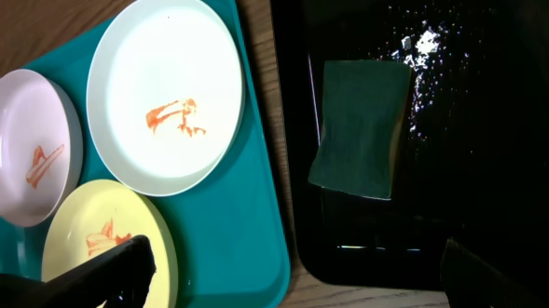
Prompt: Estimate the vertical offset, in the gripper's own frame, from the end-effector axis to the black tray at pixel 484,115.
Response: up: 0.2 inches

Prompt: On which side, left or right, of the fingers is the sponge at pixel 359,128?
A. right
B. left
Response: A.

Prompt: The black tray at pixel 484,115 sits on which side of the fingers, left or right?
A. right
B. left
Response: A.

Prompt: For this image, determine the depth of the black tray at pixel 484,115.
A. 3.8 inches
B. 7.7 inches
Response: B.

